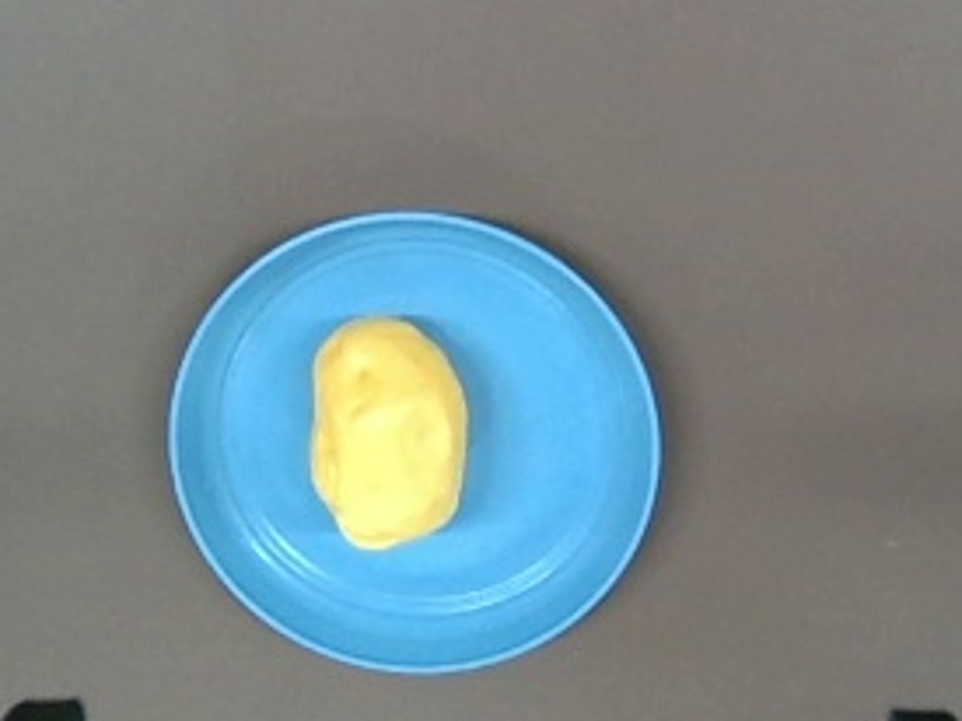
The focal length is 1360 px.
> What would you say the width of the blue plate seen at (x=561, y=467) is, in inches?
7.8 in.
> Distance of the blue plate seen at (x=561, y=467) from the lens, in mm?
559 mm.
